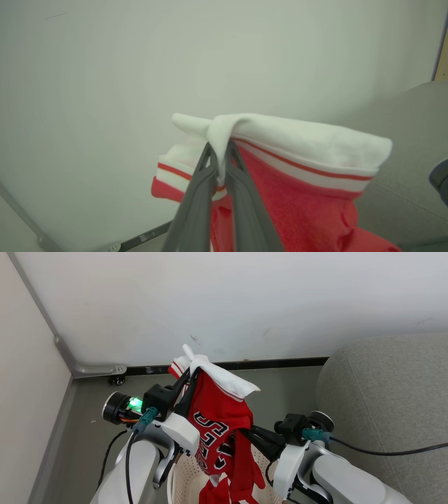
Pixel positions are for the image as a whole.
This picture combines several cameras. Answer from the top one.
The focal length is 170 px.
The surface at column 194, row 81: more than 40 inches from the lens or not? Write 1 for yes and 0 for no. 0
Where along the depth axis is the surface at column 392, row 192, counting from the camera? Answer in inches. Estimated at 14.6 inches.
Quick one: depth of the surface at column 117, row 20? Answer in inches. Its depth is about 19.6 inches.
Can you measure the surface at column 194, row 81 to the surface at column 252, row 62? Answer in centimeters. 25.6 centimeters
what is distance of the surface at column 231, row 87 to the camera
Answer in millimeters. Looks like 702 millimeters.
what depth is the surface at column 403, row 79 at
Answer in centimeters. 120.6 centimeters from the camera.
